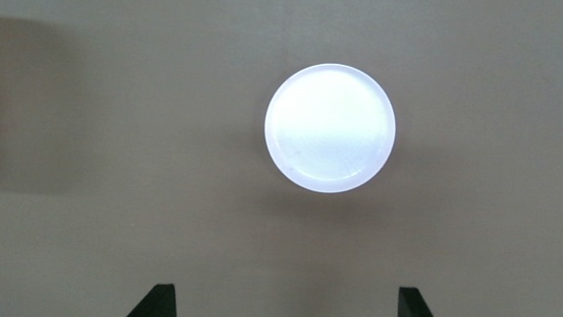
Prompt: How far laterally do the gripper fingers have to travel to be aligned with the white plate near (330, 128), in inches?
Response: 1.4 in to the right, approximately.

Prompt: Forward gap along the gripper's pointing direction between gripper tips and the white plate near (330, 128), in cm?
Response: Still 39.8 cm.

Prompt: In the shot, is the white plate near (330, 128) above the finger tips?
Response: Yes.

